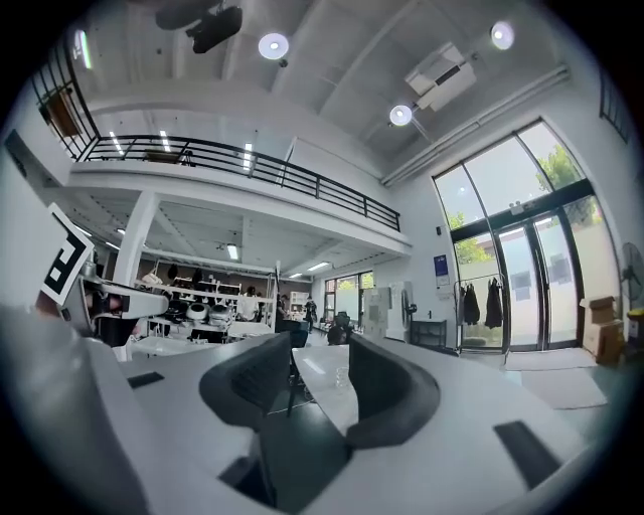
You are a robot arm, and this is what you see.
Operator: What depth would a depth sensor at the camera report for the spot at pixel <204, 219> (meters)?
Robot: Somewhere near 2.61 m.
Operator: Please tell me the depth of the spot at pixel <220, 223> as seen from the camera. (in meters)
Robot: It's 2.80 m away.
Operator: Is the distance from the camera to the spot at pixel <194, 276> greater than the distance to the spot at pixel <345, 287>? (Y/N)
Robot: N.
Operator: Give the depth of the spot at pixel <432, 347> relative to the camera. (in meters)
Robot: I'd estimate 2.43 m.
Operator: What's the camera's distance to the spot at pixel <308, 148> (meters)?
Robot: It's about 3.20 m away.
Operator: Find the depth of the spot at pixel <298, 170>. (in meters)
Robot: Estimated at 2.71 m.
Operator: Using depth, how far is the spot at pixel <194, 276> from the spot at pixel <345, 287> (meters)?
Robot: Close to 5.11 m.
